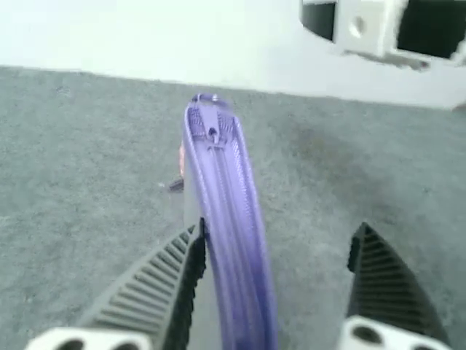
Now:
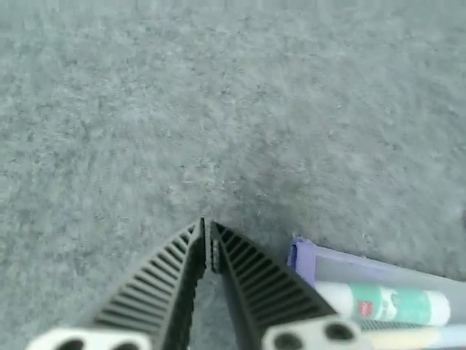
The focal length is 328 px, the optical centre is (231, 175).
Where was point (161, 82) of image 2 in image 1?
[118, 189]
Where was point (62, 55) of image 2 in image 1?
[47, 179]
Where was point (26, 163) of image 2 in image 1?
[27, 255]
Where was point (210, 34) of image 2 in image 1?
[150, 154]
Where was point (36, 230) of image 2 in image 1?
[37, 299]
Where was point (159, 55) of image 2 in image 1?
[116, 172]
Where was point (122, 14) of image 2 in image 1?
[88, 148]
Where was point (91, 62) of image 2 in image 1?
[68, 182]
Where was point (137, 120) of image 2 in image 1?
[104, 216]
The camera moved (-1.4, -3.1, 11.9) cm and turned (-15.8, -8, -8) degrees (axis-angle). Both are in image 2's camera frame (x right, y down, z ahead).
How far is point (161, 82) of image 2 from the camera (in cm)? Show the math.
Match in image 1: (118, 189)
Lens distortion: small
With the camera's turn undone = (118, 189) rotated by (15.8, 8, 8) degrees = (170, 86)
Shift in x = 170 - 161 = 9 px, too small to triangulate
Estimated depth: about 25.0 cm
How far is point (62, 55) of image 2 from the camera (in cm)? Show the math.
Match in image 1: (47, 179)
Lens distortion: small
With the camera's turn undone = (47, 179) rotated by (15.8, 8, 8) degrees = (104, 67)
Shift in x = 104 - 62 = 42 px
Pixels from centre = 104 - 231 = -127 px
Depth = (focal length * move right - pixels from centre * move ahead) / shift = (328 * (-1.4) - (-127) * 11.9) / 42 = (-459.2 - (-1511.3)) / 42 = 1052.1 / 42 = 25.0 cm
